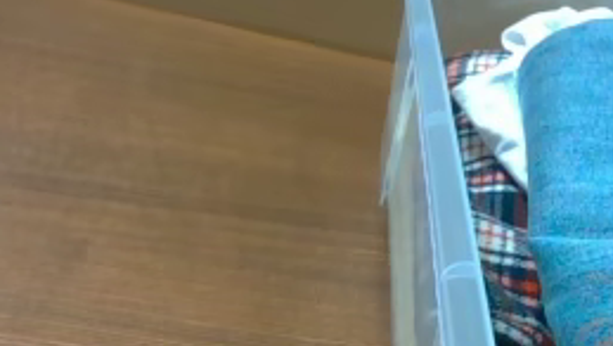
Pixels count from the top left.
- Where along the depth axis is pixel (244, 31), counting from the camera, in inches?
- I'd say 24.0 inches.
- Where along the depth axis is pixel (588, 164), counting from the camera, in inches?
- I'd say 11.4 inches.
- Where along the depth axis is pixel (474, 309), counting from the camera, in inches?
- I'd say 7.0 inches.
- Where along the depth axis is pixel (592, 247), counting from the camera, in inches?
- I'd say 10.1 inches.
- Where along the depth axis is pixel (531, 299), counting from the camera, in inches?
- I'd say 11.0 inches.
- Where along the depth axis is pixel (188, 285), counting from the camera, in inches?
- I'd say 14.5 inches.
